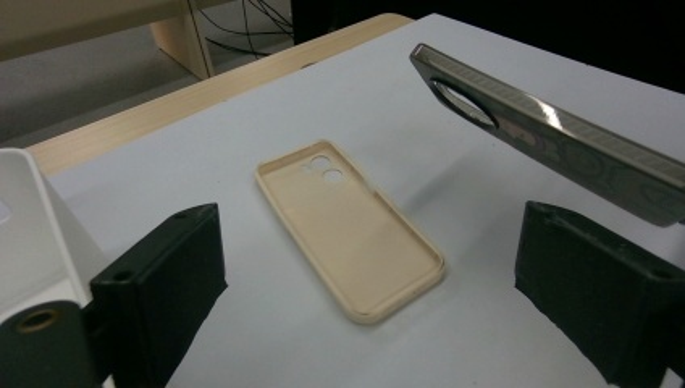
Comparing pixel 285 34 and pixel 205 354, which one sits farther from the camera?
pixel 285 34

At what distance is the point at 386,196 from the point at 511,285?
0.112 metres

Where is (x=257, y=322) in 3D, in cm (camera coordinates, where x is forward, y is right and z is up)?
(22.2, -5.4, -8.1)

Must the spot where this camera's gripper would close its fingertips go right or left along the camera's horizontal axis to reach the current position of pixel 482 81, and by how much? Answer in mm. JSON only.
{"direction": "right", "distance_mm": 68}

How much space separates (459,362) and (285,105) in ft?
1.003

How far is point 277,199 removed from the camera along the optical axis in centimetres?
29.4

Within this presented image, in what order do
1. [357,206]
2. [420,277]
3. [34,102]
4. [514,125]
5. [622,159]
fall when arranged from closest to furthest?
[622,159], [514,125], [420,277], [357,206], [34,102]

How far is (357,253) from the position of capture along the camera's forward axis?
25.9cm

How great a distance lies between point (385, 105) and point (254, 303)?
10.33 inches

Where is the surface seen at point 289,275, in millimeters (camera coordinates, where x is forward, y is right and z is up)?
(246, -37, -57)

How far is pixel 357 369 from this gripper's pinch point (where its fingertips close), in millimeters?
131

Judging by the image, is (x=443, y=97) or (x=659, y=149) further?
(x=659, y=149)

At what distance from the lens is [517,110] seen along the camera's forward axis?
0.598 ft

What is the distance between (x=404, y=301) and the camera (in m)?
0.231

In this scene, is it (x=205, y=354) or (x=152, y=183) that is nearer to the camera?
(x=205, y=354)

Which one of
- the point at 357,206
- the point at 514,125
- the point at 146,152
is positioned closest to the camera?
the point at 514,125

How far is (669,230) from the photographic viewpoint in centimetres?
28.0

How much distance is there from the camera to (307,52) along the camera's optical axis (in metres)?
0.533

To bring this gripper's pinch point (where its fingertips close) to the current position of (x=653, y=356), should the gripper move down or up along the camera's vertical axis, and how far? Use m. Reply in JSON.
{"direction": "down", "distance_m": 0.022}

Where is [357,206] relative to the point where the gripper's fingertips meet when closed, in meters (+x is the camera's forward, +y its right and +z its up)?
(0.177, 0.003, -0.002)

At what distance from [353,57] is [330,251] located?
316 millimetres

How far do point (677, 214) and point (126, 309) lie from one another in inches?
8.55

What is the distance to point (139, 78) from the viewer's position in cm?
180.2

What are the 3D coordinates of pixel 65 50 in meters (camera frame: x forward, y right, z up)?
(2.007, -1.597, 0.829)

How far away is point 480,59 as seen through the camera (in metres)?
0.473

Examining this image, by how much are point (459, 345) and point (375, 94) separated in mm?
291

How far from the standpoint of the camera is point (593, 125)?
16.4 centimetres
